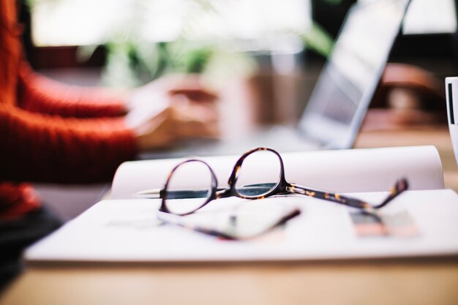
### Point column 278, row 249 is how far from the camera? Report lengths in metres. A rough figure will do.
about 0.38 m

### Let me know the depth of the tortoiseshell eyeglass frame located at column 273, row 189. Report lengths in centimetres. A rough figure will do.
about 47 cm

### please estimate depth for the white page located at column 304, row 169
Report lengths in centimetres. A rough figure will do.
about 50 cm

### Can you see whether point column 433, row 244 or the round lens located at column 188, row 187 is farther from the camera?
the round lens located at column 188, row 187

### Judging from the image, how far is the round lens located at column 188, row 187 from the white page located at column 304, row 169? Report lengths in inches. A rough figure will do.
about 4 in

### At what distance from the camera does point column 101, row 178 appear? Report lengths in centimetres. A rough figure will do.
about 70 cm

